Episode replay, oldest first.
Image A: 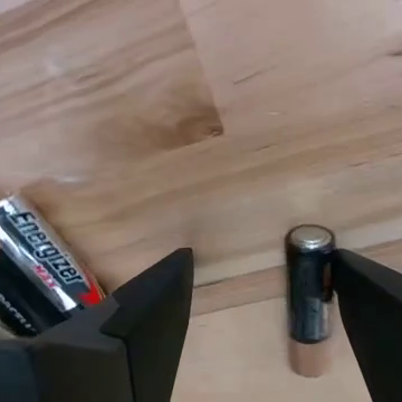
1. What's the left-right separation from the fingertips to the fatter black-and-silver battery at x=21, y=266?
Best guess: 7.8 cm left.
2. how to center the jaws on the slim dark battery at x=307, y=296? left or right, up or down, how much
Slide 1.3 cm right and 1.1 cm down.
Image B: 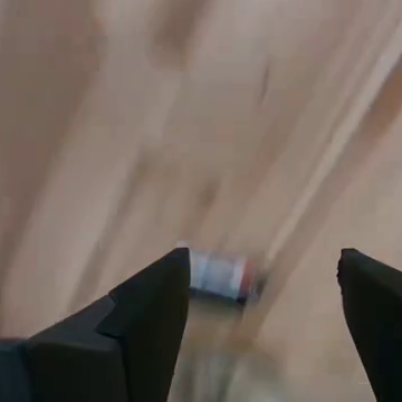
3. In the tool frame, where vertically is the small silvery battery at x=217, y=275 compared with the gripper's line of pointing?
That's 5.6 cm down, gripper frame.
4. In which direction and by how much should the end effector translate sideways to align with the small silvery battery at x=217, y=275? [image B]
Probably 2.1 cm left.
